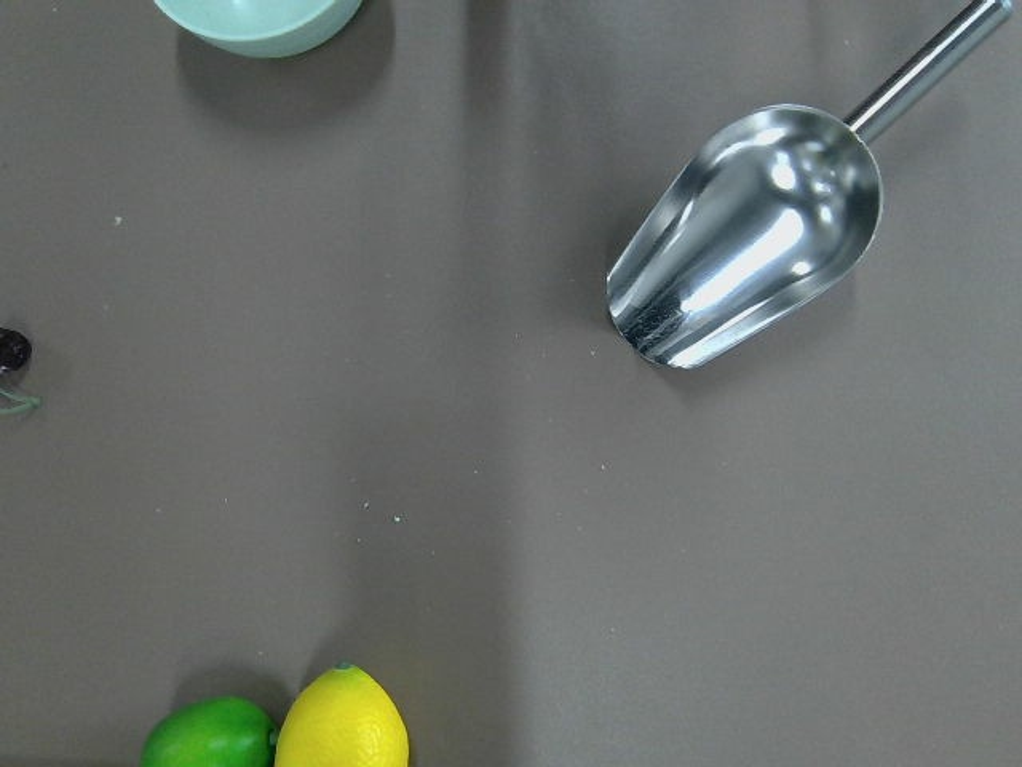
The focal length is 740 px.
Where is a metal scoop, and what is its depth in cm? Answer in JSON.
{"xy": [768, 216], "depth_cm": 39.1}
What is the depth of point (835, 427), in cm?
40.0
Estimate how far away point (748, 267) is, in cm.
39.0
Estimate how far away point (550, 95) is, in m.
0.430
